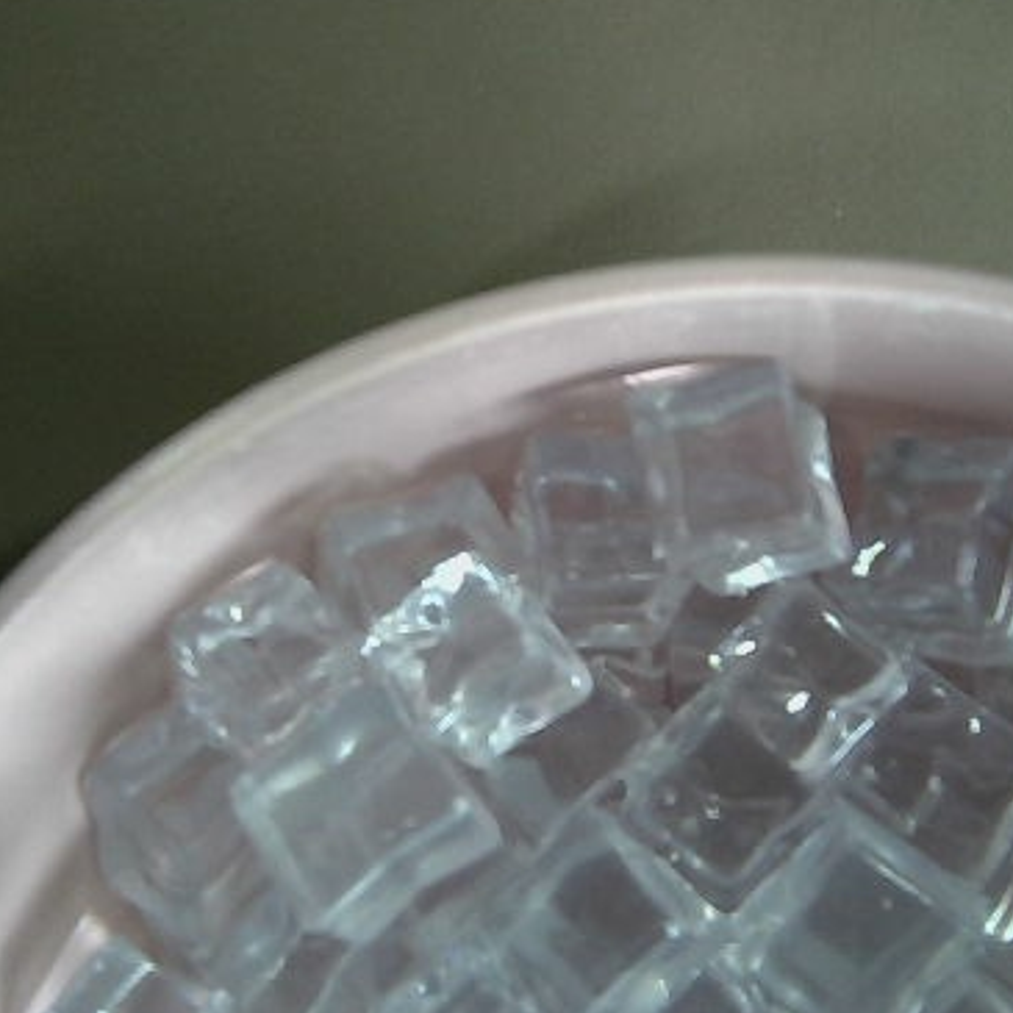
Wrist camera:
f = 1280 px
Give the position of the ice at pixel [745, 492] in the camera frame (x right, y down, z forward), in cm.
2.7, 0.1, 15.7
